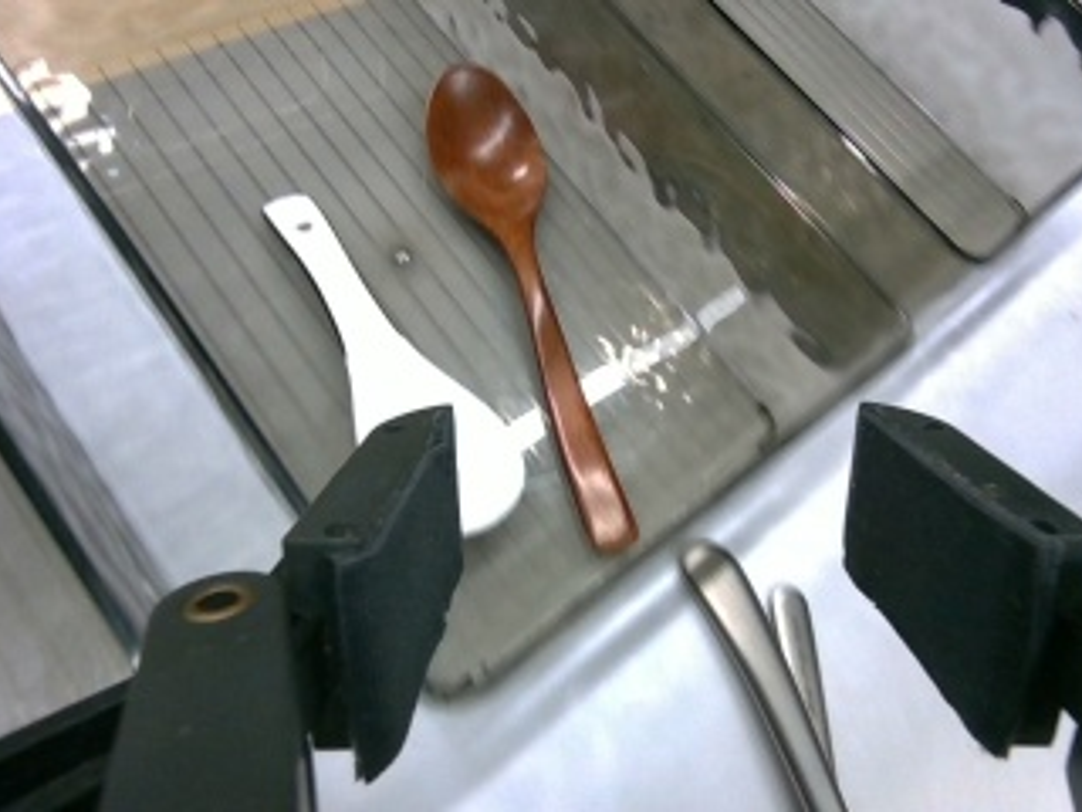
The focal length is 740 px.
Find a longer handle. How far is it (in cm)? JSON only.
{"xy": [600, 499], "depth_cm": 22.8}
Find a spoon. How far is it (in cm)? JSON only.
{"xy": [485, 150], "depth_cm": 25.4}
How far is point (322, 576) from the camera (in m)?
0.068
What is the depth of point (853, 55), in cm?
35.7
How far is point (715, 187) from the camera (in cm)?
30.0
